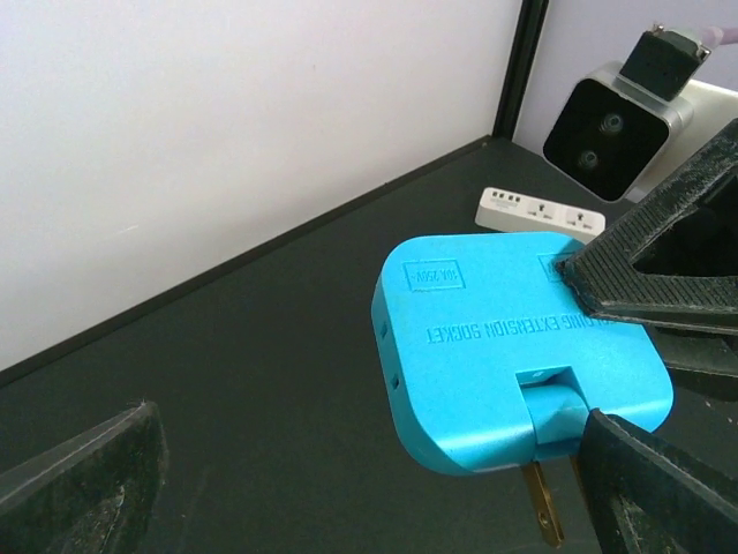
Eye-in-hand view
the spot at (85, 461) vs the spot at (480, 537) farther ... the spot at (480, 537)
depth to the spot at (351, 106) ... 58 cm
distance camera to the spot at (175, 202) ... 50 cm
lens-to-spot at (451, 217) distance ... 62 cm
the spot at (175, 21) distance from lens ... 39 cm
the spot at (227, 259) observed depth ... 59 cm
Distance (the spot at (175, 202), the spot at (451, 217)) ... 35 cm
